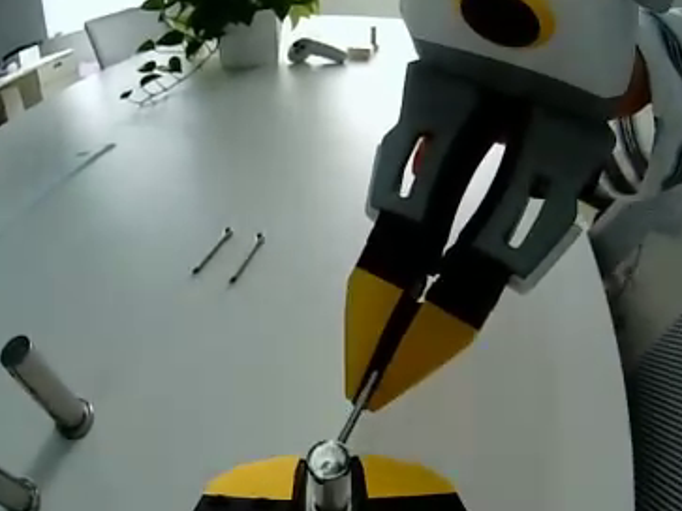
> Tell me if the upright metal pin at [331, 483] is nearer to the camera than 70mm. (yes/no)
no
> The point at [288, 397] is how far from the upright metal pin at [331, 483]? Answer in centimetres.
8.4cm
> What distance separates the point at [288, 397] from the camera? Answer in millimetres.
194mm
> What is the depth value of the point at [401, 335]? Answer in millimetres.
137mm
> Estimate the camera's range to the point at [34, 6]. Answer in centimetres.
252.2cm
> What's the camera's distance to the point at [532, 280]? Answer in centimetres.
12.1cm
